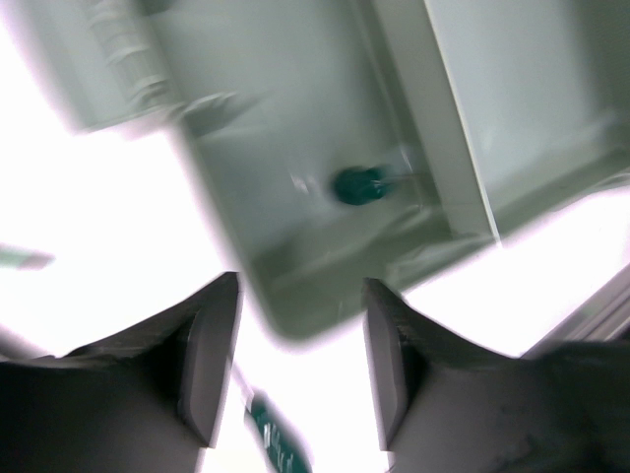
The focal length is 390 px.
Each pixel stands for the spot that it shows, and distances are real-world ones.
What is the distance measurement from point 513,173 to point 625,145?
103 mm

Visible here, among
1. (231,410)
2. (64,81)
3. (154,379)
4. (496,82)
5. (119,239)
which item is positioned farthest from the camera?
(231,410)

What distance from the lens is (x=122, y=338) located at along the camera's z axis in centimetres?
8.3

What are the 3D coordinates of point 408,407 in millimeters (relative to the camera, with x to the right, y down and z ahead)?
(19, 35, 80)

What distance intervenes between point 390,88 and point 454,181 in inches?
6.57

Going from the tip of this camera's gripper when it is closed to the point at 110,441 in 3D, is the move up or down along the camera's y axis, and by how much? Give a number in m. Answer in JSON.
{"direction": "down", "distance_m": 0.017}

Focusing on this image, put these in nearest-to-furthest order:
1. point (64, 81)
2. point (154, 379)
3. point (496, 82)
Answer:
point (154, 379) < point (64, 81) < point (496, 82)

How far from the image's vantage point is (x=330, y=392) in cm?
37.9

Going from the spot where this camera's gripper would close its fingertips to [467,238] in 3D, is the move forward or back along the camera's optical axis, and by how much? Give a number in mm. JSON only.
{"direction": "forward", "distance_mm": 102}

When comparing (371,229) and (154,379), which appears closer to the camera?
(154,379)

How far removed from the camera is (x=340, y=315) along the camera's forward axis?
10.49 inches

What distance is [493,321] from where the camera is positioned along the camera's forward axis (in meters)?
0.434

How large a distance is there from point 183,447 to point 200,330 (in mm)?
28

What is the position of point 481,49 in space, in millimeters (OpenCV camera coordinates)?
(108, -123, 248)

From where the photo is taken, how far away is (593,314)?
47.6 centimetres

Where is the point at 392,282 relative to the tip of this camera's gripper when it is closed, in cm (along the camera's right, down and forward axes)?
(6.2, 1.4, 13.2)

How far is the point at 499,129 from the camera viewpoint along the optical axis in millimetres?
260

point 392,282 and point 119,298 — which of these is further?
point 119,298

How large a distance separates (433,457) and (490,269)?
39.8 cm

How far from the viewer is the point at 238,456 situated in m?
0.356

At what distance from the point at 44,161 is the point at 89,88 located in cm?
11.3

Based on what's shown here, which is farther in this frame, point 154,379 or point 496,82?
point 496,82

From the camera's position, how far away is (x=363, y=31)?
0.359 metres

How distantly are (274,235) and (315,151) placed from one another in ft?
0.281

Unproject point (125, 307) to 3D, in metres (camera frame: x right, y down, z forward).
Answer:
(-0.158, 0.056, 0.320)

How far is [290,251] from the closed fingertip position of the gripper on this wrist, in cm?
20.6

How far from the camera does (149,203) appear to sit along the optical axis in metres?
0.320
